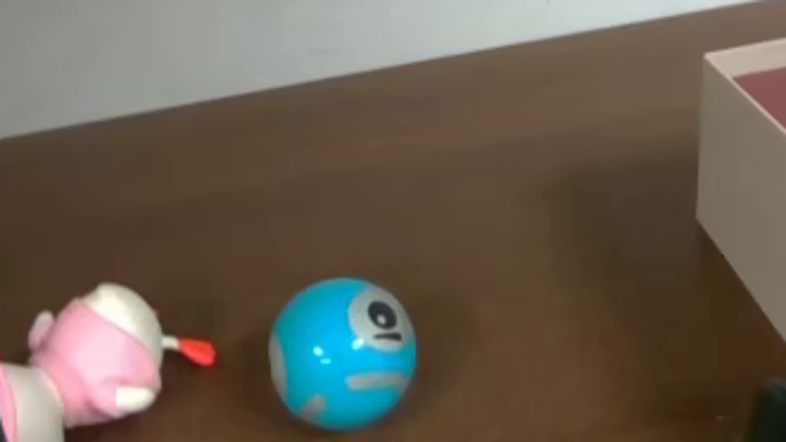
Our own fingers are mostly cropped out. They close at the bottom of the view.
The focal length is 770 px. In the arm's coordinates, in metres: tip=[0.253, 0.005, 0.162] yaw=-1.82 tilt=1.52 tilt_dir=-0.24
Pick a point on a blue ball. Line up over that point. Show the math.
Blue ball: at (343, 350)
Going straight down, the gripper lands: below the image
Gap right in the image ≈ -0.036 m
Gap up in the image ≈ 0.149 m
Image right, in the arm's axes = (cos(yaw), sin(yaw)) = (cos(-1.82), sin(-1.82)) = (-0.247, -0.969)
Image up, in the arm's axes = (-sin(yaw), cos(yaw)) = (0.969, -0.247)
Move = gap right × image right + gap up × image up = -0.036 × (-0.247, -0.969) + 0.149 × (0.969, -0.247) = (0.153, -0.002) m
Goal = tip + move = (0.253, 0.005) + (0.153, -0.002) = (0.406, 0.003) m
Length of the move = √(0.153² + (-0.002)²) = 0.153 m
Lined up before moving (within 0.02 m)? 0.153 ≥ 0.02, so no
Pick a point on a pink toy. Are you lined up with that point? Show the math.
Pink toy: at (89, 379)
Going straight down, the gripper lands: below the image
Gap right in the image ≈ -0.148 m
Gap up in the image ≈ 0.168 m
Image right, in the arm's axes = (cos(yaw), sin(yaw)) = (cos(-1.82), sin(-1.82)) = (-0.247, -0.969)
Image up, in the arm's axes = (-sin(yaw), cos(yaw)) = (0.969, -0.247)
Move = gap right × image right + gap up × image up = -0.148 × (-0.247, -0.969) + 0.168 × (0.969, -0.247) = (0.199, 0.102) m
Goal = tip + move = (0.253, 0.005) + (0.199, 0.102) = (0.452, 0.107) m
Length of the move = √(0.199² + 0.102²) = 0.224 m
Lined up (within 0.02 m)? 0.224 ≥ 0.02, so no
